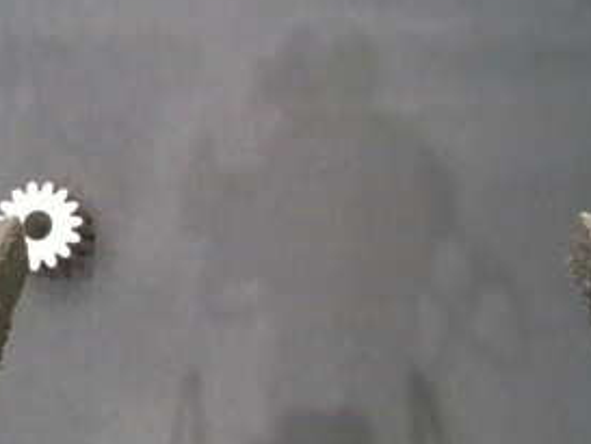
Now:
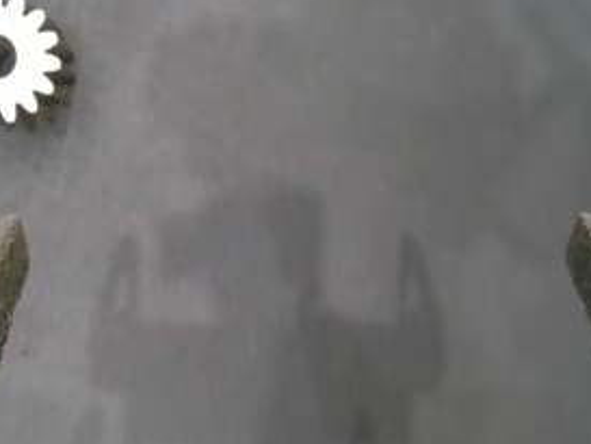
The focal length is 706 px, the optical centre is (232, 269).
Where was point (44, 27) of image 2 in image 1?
[68, 199]
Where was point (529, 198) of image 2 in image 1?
[449, 250]
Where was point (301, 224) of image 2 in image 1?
[281, 305]
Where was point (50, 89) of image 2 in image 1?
[78, 240]
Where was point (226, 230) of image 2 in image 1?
[225, 322]
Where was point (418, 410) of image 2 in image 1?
[410, 436]
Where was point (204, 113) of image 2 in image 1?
[192, 240]
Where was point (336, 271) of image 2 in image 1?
[316, 336]
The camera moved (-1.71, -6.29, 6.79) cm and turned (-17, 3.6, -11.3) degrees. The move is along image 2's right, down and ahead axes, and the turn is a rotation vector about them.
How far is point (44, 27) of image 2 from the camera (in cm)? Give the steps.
Same point in image 1: (68, 199)
Lens distortion: small
Without the rotation = (68, 199) rotated by (17, -3.6, 11.3) degrees = (45, -68)
Shift in y = -68 − 27 = -95 px
Pixels from centre = -68 − 269 = -337 px
Depth = (focal length × move down − pixels from centre × move ahead) / shift = (706 × (-6.29) − (-337) × 6.79) / (-95) = (-4440.74 − (-2288.23)) / (-95) = -2152.51 / (-95) = 22.7 cm
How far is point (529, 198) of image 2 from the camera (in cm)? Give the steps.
Same point in image 1: (449, 250)
Lens distortion: small
Without the rotation = (449, 250) rotated by (17, -3.6, 11.3) degrees = (430, 77)
Shift in y = 77 − 198 = -121 px
Pixels from centre = 77 − 269 = -192 px
Depth = (focal length × move down − pixels from centre × move ahead) / shift = (706 × (-6.29) − (-192) × 6.79) / (-121) = (-4440.74 − (-1303.68)) / (-121) = -3137.06 / (-121) = 25.9 cm
